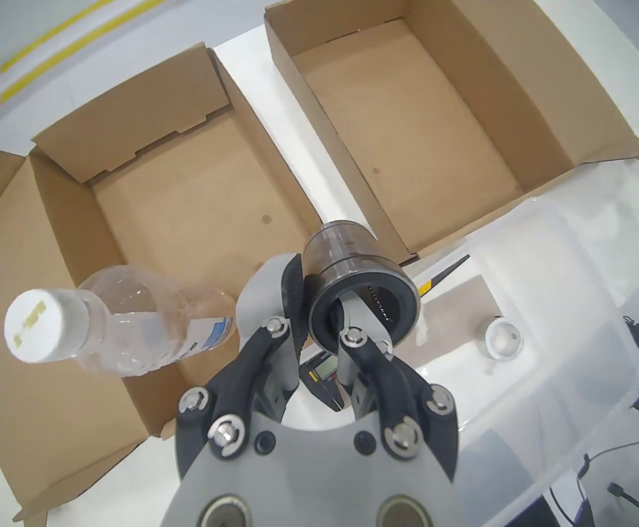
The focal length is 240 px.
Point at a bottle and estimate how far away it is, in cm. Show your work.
Position in the image: (130, 321)
Edges: (112, 373), (128, 265)
Size in the image = √((128 - 112)² + (373 - 265)²) = 109 px
True size ≈ 5.7 cm
Distance = focal length · true size / size in the image = 240 · 5.7 / 109 = 12.6 cm
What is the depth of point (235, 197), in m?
0.281
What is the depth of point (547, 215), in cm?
29.0
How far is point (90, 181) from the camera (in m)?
0.280
